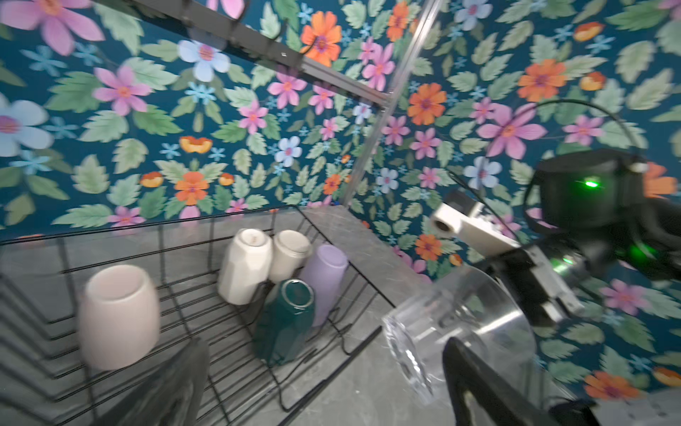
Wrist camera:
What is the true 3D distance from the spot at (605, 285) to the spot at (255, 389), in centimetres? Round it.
It comes to 78 cm.

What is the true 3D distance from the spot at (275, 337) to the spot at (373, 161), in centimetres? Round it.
It comes to 73 cm.

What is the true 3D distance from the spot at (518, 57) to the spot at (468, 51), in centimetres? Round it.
It comes to 13 cm.

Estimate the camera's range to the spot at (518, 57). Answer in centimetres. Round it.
About 61 cm.

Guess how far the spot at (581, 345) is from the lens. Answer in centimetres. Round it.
Depth: 57 cm.

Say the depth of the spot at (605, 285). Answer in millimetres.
Depth: 550 mm.

